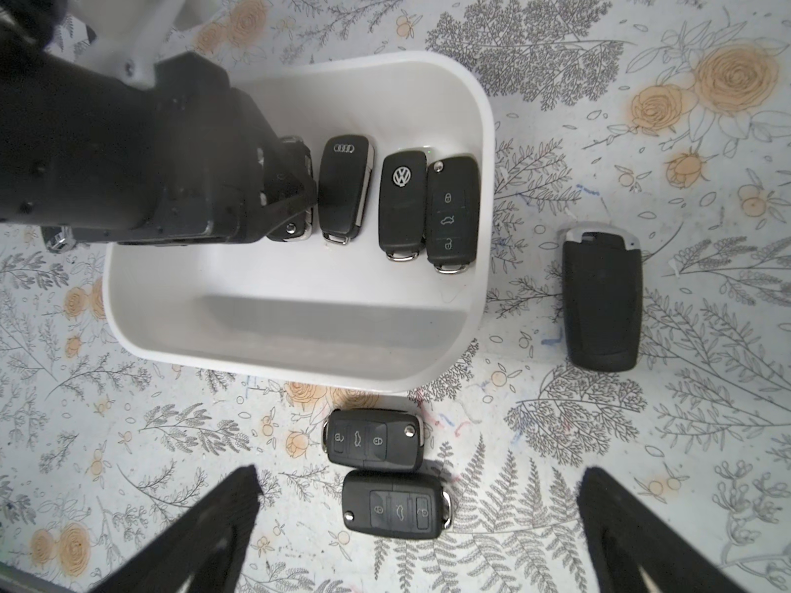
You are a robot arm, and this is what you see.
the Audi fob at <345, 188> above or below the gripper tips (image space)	above
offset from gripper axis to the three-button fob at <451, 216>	2 cm right / 4 cm up
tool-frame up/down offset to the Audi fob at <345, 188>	5 cm up
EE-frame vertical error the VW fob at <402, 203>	4 cm up
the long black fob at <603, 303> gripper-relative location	10 cm right / 0 cm up / 10 cm forward
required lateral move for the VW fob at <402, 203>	left
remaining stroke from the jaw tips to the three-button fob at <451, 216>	14 cm
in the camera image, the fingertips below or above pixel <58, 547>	above
